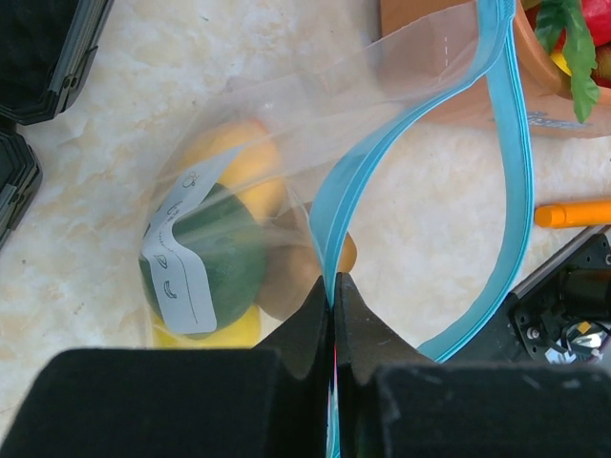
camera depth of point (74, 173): 29 cm
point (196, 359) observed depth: 4 cm
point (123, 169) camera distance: 30 cm
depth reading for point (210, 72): 33 cm
